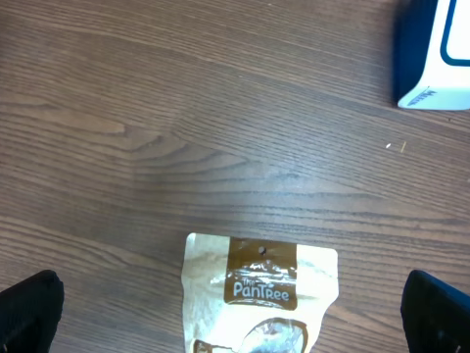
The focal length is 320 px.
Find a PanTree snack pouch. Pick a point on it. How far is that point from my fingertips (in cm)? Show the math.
Where the fingertips would meet: at (224, 290), depth ~ 9.5 cm
PanTree snack pouch: at (261, 284), depth ~ 31.1 cm
Forward = object depth - fingertip depth = 31.1 - 9.5 = 21.6 cm
Right of the fingertips ~ 3.4 cm
Down from the fingertips ~ 7.1 cm
Straight-line distance = sqrt(forward**2 + right**2 + down**2) = sqrt(21.6**2 + 3.4**2 + 7.1**2) = 23.0 cm
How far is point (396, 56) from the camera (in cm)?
34.5
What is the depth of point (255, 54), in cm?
34.0
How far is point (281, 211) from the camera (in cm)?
33.2
